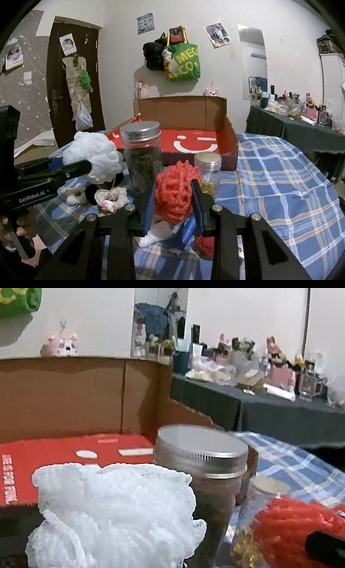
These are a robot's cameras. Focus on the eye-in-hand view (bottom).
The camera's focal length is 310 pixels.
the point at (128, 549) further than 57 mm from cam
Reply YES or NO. YES
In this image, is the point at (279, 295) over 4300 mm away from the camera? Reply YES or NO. NO
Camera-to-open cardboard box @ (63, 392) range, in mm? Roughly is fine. Relative to the camera, the open cardboard box @ (63, 392) sits at a depth of 468 mm.
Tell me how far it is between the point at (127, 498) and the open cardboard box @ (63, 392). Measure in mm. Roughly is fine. Measured point to point, the point at (127, 498) and the open cardboard box @ (63, 392) are 402 mm apart.
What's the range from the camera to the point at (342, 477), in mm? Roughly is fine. In camera coordinates, the point at (342, 477) has a depth of 480 mm.
